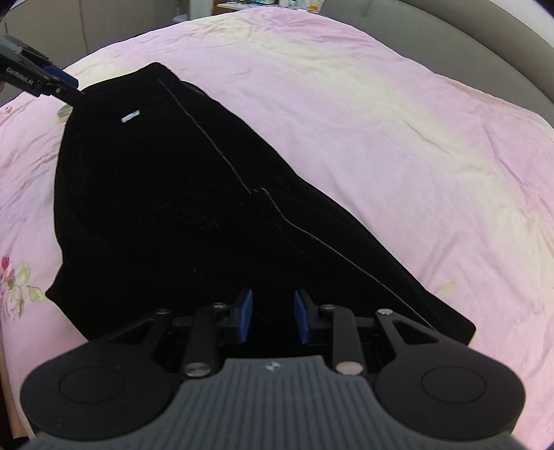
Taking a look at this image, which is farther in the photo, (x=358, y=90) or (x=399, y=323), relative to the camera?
(x=358, y=90)

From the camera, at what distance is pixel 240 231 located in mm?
221

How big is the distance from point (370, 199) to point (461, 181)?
0.215m

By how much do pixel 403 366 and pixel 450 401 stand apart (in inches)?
0.69

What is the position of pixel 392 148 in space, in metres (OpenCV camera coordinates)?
(0.198, -0.140, 0.381)

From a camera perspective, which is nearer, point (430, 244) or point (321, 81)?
point (430, 244)

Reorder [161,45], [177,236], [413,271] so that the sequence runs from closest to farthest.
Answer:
1. [177,236]
2. [413,271]
3. [161,45]

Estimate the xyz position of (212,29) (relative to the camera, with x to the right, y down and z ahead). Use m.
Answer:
(-0.208, -0.682, 0.646)

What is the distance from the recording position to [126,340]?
6.9 cm

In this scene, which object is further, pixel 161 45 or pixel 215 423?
pixel 161 45

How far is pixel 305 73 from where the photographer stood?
0.501 metres

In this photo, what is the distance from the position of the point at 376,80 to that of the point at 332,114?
24.6cm

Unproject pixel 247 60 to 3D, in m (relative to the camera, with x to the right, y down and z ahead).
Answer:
(-0.065, -0.421, 0.524)

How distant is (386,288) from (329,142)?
251 millimetres

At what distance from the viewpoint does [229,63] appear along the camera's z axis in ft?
1.669

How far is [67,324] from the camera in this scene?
196mm

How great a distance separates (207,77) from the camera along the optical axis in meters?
0.462

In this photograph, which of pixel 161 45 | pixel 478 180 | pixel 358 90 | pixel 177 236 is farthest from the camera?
pixel 161 45

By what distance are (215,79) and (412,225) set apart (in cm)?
46.1

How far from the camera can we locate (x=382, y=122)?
1.381ft

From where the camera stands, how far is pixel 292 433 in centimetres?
3.7

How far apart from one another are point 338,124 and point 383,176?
127 mm

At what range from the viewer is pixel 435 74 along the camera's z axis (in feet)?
1.961
